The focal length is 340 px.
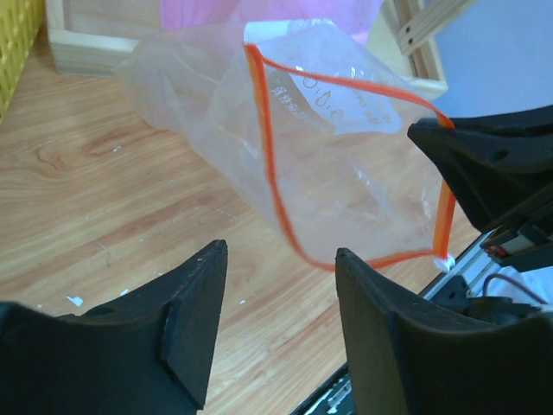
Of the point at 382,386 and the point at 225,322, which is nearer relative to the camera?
the point at 382,386

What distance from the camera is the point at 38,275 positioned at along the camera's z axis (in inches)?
12.15

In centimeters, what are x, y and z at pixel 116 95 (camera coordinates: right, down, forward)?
(-18.6, -12.9, 37.6)

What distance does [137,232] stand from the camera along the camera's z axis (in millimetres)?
355

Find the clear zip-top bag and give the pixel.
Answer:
(346, 164)

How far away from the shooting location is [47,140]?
33.6 centimetres

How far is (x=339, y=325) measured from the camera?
0.436 meters

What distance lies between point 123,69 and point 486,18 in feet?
1.836

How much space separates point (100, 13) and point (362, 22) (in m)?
0.310

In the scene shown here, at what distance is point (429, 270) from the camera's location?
0.530 metres

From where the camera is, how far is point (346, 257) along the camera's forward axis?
0.131 meters

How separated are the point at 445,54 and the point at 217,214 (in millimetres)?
522

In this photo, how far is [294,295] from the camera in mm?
418

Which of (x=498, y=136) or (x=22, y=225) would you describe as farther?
(x=22, y=225)

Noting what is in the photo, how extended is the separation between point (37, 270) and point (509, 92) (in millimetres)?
706

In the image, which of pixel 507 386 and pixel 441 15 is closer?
pixel 507 386

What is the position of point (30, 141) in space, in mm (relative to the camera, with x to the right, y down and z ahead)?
(-248, -68, 330)

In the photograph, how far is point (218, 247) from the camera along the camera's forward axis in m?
0.137
